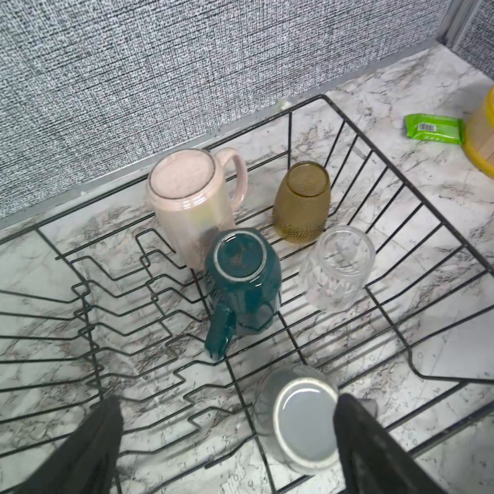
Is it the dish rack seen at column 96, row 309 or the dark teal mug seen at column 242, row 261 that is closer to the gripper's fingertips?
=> The dark teal mug.
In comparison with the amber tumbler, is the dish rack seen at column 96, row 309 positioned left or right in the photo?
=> Left.
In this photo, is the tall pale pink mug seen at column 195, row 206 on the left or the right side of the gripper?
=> Left.
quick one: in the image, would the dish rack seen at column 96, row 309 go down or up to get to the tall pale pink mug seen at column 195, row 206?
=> Up.
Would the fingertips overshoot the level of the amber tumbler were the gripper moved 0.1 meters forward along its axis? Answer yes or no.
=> No.
